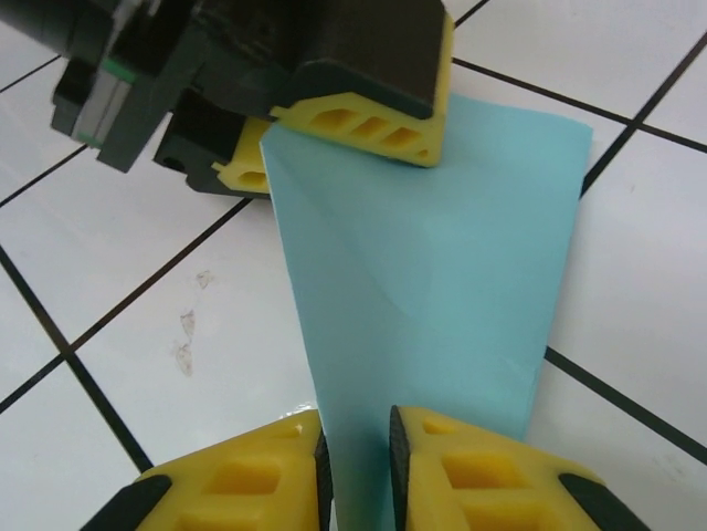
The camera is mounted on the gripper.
Please tell me the depth of the spot at pixel (60, 435) as seen from the camera.
a: 16 millimetres
b: 135 millimetres
c: 32 millimetres
d: 66 millimetres
b
Distance of the paper at (442, 254) from the lens?
a: 548 millimetres
b: 135 millimetres
c: 272 millimetres
b
Please tell me the depth of the spot at pixel (70, 236) as seen from the camera.
a: 374 millimetres
b: 183 millimetres
b
Tell me the distance from the viewpoint to the spot at pixel (384, 297).
a: 130 millimetres
b: 62 millimetres
a
Which of these two is further from the camera: the spot at pixel (119, 195), the spot at pixel (330, 28)?
a: the spot at pixel (330, 28)
b: the spot at pixel (119, 195)
b
In this picture, how far from the camera is the spot at pixel (705, 211)?
a: 71 millimetres
b: 140 millimetres
c: 36 millimetres
d: 18 millimetres
b
